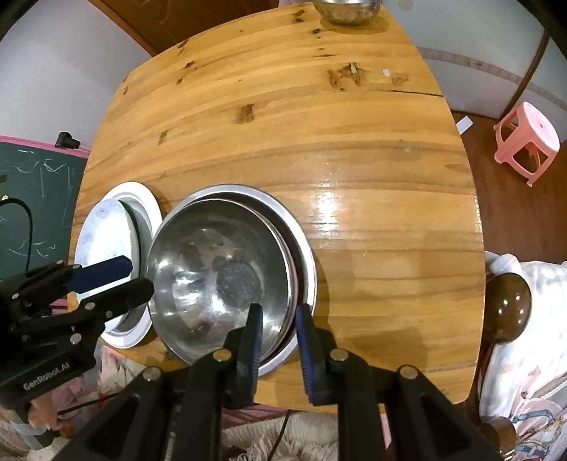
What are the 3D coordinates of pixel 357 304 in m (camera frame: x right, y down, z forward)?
(0.061, 0.059, 0.176)

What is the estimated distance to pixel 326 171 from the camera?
0.207 metres

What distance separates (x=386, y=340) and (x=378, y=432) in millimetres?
144

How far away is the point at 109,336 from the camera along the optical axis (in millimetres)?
224

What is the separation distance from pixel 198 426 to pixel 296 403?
0.171 meters

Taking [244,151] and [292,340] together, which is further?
[244,151]

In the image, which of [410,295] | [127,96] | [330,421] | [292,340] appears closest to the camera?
[292,340]

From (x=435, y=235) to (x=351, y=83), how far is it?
0.620 feet

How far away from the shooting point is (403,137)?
193 millimetres

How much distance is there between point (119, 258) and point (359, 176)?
215 millimetres

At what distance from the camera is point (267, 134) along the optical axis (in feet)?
0.767

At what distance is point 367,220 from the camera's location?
7.40 inches

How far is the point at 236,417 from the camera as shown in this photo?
9.38 inches

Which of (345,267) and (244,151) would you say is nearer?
(345,267)

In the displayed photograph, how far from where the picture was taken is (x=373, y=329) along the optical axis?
0.167m

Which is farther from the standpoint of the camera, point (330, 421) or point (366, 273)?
point (330, 421)

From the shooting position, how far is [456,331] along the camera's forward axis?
14.5 centimetres

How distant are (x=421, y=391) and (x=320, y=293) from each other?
5.40 inches

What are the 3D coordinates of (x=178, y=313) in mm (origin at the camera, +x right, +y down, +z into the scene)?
(-79, 61, 153)

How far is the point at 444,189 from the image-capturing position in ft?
0.567

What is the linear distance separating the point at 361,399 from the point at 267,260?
99mm

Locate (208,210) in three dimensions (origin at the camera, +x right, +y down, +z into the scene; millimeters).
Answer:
(-50, -14, 150)

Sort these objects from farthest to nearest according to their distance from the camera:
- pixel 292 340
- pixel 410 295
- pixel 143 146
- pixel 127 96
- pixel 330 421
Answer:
pixel 127 96
pixel 143 146
pixel 330 421
pixel 410 295
pixel 292 340
